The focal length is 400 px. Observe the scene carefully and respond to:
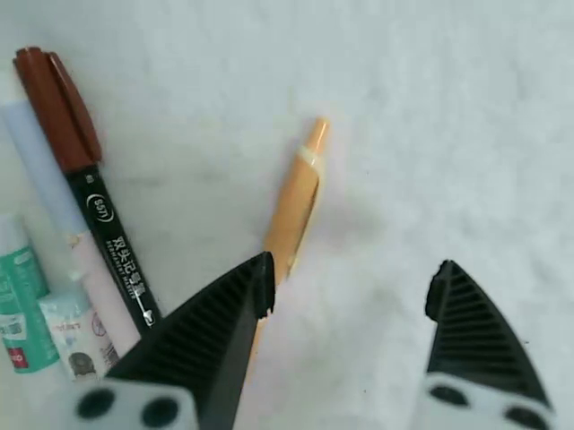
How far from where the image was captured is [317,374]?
0.582 feet

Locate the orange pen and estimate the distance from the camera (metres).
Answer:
[295,202], 0.159 metres

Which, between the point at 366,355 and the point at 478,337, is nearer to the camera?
the point at 478,337

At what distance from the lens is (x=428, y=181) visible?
0.153m

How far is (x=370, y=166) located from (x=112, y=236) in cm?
10.8

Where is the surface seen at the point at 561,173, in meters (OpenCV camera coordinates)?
(0.098, -0.015, 0.149)

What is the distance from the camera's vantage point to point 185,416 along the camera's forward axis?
0.074 meters

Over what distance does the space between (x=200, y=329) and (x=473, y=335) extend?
0.065m

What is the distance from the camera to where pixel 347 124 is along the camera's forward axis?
0.150 meters

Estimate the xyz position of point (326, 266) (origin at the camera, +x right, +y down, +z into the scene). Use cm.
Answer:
(1.2, 2.1, 16.5)

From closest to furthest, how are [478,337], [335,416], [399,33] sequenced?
[478,337], [399,33], [335,416]

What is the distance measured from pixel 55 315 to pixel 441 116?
17.1 centimetres

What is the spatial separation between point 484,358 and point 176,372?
0.065 metres

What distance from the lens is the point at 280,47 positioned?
0.145 metres

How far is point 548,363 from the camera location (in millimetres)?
173

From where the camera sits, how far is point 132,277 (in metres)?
0.170

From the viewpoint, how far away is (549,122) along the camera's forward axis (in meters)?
0.145

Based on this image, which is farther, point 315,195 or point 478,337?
point 315,195
